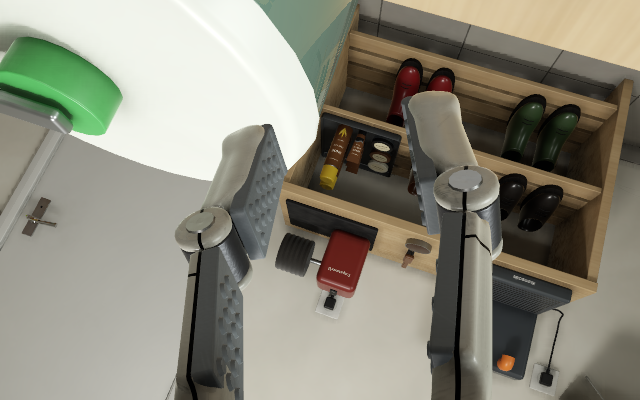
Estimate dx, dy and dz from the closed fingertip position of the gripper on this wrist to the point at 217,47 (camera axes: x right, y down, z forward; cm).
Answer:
(-4.6, -5.4, 8.8)

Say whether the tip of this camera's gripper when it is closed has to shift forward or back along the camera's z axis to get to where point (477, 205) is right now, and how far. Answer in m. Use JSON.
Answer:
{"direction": "back", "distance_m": 0.033}

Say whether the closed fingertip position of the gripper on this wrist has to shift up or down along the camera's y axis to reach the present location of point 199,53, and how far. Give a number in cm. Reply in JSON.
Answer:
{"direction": "up", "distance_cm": 5.4}

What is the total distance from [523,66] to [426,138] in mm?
1937

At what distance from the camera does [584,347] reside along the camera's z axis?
1.83m

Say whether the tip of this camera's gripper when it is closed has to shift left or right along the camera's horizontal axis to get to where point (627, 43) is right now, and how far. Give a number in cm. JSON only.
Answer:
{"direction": "right", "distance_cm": 25.6}

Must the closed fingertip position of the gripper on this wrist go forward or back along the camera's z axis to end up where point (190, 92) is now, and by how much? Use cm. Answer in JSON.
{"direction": "forward", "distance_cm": 13.6}

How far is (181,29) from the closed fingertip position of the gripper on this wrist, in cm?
12.0

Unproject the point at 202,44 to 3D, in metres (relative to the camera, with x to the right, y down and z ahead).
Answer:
(-0.048, -0.063, 0.219)

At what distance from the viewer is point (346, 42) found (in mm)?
1843

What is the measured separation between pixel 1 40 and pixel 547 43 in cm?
43.1

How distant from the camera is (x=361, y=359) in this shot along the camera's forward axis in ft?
5.99

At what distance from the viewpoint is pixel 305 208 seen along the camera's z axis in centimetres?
167.4

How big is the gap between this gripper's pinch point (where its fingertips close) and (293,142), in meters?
0.15

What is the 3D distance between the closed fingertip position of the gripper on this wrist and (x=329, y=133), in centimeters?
177.4

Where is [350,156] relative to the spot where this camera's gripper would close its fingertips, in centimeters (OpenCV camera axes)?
(9.3, -13.3, 161.5)

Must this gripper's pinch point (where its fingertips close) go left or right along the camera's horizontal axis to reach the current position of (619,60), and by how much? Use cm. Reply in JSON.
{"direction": "right", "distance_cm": 26.1}

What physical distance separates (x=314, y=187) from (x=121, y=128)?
168.8 cm

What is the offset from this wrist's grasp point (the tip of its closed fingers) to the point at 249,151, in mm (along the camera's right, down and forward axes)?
(-22, -4, 0)

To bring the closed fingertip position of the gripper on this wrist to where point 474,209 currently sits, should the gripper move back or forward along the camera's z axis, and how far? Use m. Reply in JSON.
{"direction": "back", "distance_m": 0.032}
